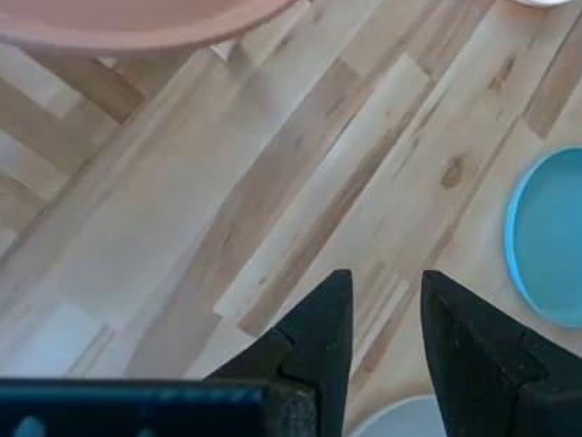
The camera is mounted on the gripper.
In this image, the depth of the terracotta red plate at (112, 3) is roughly fourteen centimetres.
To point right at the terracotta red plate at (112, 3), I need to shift eight centimetres left and seven centimetres up.
